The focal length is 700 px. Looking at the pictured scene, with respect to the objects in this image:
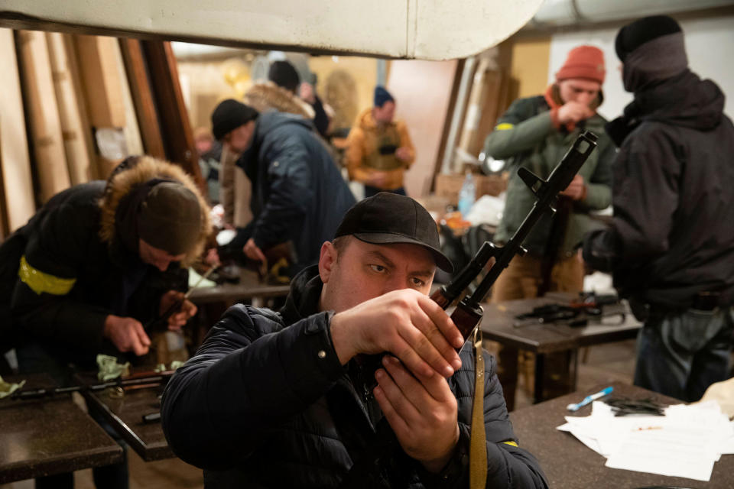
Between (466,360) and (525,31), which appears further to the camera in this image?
(525,31)

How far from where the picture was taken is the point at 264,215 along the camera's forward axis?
4.12 m

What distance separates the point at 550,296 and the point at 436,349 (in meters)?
2.90

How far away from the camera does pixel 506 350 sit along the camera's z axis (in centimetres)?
422

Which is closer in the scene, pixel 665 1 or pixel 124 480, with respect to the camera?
pixel 124 480

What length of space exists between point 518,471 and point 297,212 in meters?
2.82

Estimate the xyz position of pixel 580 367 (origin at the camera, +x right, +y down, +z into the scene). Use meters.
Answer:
(1.78, 1.03, 5.80)

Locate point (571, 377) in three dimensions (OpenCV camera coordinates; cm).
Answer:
(127, 82, 432)

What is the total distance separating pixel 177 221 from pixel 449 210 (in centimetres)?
449

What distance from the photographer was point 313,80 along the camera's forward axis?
26.3ft

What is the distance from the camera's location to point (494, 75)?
29.2ft

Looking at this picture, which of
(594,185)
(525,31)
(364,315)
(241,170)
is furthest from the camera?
(525,31)

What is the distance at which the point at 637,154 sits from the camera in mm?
2857

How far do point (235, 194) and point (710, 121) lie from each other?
3.46 m

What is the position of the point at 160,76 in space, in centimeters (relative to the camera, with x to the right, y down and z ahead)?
(-160, -131, 540)

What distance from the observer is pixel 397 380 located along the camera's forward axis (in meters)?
1.17

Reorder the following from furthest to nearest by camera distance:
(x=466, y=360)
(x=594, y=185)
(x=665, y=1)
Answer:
(x=665, y=1)
(x=594, y=185)
(x=466, y=360)

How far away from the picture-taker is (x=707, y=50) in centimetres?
654

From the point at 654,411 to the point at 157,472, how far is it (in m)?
2.71

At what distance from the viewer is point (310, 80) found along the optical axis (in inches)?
306

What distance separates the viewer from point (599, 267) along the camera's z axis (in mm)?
3148

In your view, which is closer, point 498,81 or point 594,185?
point 594,185

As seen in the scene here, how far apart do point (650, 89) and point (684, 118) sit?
19cm
